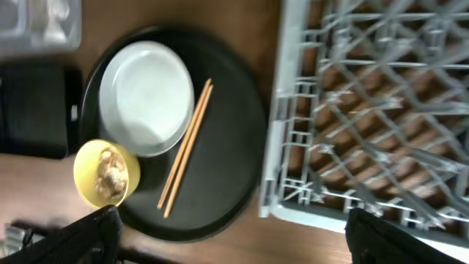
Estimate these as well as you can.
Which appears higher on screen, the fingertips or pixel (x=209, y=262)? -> the fingertips
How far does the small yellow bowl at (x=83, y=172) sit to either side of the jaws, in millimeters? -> left: 276 mm
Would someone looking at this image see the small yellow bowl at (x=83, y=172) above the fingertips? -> yes
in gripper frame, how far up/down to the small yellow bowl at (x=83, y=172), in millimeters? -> down: 178 mm
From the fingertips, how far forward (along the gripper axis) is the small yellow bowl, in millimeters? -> 288 mm
